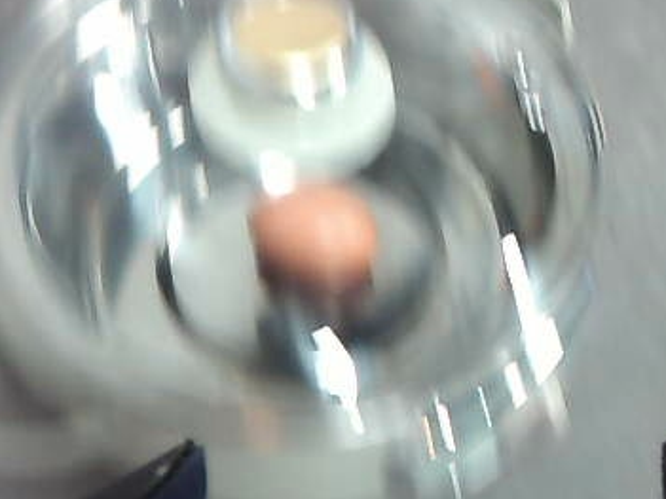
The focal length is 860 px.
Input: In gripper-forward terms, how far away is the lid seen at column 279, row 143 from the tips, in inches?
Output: Approx. 6.8in
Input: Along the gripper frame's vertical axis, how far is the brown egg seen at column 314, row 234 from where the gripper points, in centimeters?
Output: Down 4.1cm
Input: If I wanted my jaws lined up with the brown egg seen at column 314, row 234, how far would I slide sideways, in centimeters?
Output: Left 5.5cm
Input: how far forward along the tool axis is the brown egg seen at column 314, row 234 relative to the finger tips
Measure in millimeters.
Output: Approx. 261mm
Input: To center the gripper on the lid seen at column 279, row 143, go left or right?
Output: Left
